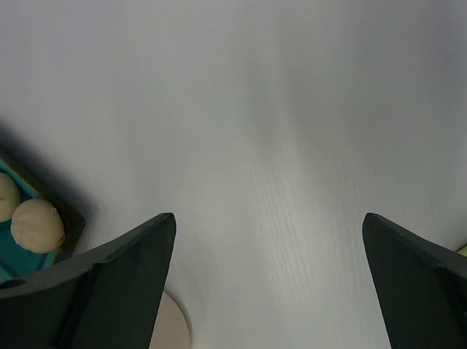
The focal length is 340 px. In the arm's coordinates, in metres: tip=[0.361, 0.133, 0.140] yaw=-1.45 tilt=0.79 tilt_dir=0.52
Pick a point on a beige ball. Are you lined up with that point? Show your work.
Beige ball: at (37, 225)
Where the gripper would land if lowered straight down: (328, 177)
Gap right in the picture: about -0.284 m
Gap up in the picture: about -0.056 m
Picture right, in the arm's axes = (cos(yaw), sin(yaw)) = (cos(-1.45), sin(-1.45)) = (0.121, -0.993)
Picture up, in the arm's axes = (-sin(yaw), cos(yaw)) = (0.993, 0.121)
Move = gap right * picture right + gap up * picture up = -0.284 * (0.121, -0.993) + (-0.056) * (0.993, 0.121) = (-0.090, 0.275) m
Target = tip + move = (0.361, 0.133) + (-0.090, 0.275) = (0.271, 0.408) m
Distance to move = sqrt((-0.090)^2 + 0.275^2) = 0.289 m
Lined up (within 0.02 m)? 0.289 >= 0.02, so no
